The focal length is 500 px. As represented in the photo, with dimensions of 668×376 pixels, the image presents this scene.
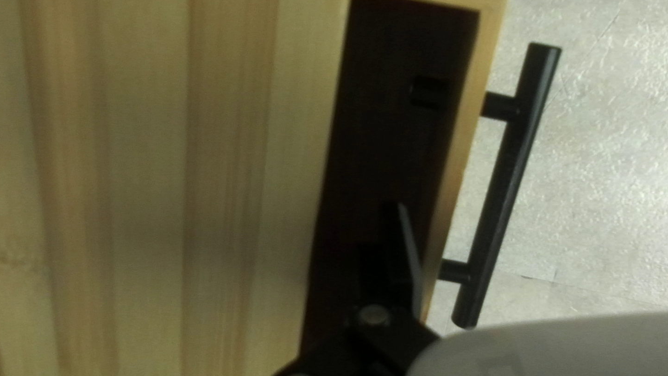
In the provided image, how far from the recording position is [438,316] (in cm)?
32.4

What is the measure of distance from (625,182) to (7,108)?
0.29 metres

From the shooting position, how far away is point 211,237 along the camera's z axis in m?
0.15

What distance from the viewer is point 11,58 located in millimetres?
139

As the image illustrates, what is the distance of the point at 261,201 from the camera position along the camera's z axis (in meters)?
0.14

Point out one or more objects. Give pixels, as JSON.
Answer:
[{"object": "part-open drawer", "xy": [460, 170]}]

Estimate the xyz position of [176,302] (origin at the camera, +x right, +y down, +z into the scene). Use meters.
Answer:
(-0.049, 0.036, 0.157)

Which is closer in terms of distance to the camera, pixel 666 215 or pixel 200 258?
pixel 200 258

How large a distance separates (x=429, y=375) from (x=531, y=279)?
256mm

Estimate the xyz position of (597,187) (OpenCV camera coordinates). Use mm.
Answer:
(151, -1, 277)

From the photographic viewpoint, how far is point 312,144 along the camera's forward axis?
13.1 cm

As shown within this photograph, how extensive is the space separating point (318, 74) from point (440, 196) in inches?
1.88

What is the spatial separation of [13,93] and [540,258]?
0.27 metres

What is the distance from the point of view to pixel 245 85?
128 millimetres

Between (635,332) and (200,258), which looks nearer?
(635,332)

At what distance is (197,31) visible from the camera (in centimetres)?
12.6

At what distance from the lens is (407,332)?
99 mm
